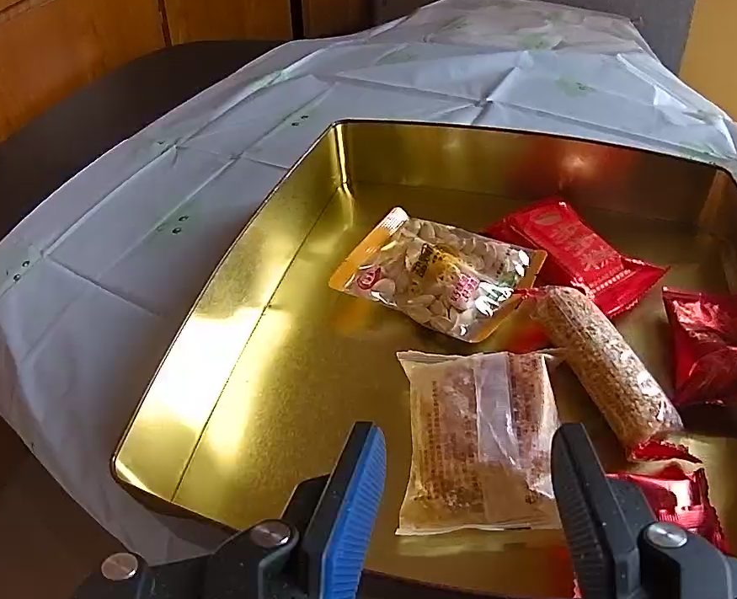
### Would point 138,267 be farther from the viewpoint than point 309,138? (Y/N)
N

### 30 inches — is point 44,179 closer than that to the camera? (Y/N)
Y

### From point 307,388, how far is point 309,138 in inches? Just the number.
10.2

